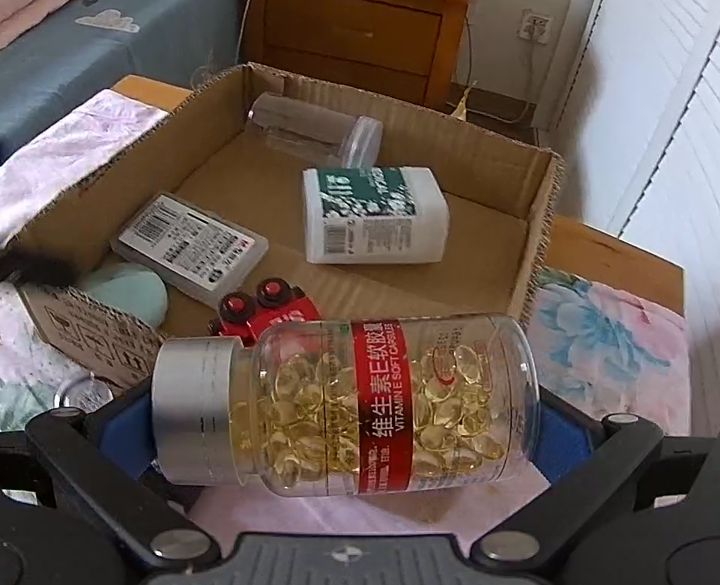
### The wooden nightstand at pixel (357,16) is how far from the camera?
103.2 cm

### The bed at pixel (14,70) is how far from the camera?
65.9 cm

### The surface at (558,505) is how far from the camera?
6.5 cm

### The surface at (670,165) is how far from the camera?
63.7 cm

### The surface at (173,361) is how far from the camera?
11.1 cm

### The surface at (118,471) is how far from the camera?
7.3 cm

